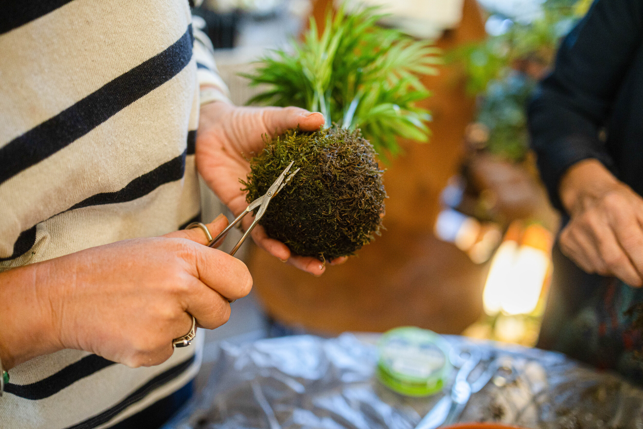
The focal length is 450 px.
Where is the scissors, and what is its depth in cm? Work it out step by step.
Position in the image: (255, 205)
Edge pixels: (213, 246), (294, 161)
Span in the image = √((294 - 213)² + (246 - 161)²) = 117 px
Actual span ≈ 8.8 cm
Depth = focal length × actual span / span in the image = 450 × 8.8 / 117 = 33.8 cm
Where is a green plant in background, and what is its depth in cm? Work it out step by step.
Position in the image: (354, 78)
Edge pixels: (260, 61), (429, 94)
Span in the image = √((429 - 260)² + (94 - 61)²) = 172 px
Actual span ≈ 16.5 cm
Depth = focal length × actual span / span in the image = 450 × 16.5 / 172 = 43.2 cm
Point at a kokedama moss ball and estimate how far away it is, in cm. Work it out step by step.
Position in the image: (320, 192)
Edge pixels: (266, 144), (373, 236)
Span in the image = √((373 - 266)² + (236 - 144)²) = 141 px
Actual span ≈ 10.9 cm
Depth = focal length × actual span / span in the image = 450 × 10.9 / 141 = 34.8 cm
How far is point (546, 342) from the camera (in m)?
0.62
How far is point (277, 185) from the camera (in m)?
0.33
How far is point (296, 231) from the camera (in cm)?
35.1
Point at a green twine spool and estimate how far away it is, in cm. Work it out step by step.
Position in the image: (413, 361)
Edge pixels: (378, 348), (449, 374)
Span in the image = √((449 - 378)² + (374 - 348)²) = 76 px
Actual span ≈ 8.1 cm
Depth = focal length × actual span / span in the image = 450 × 8.1 / 76 = 48.0 cm
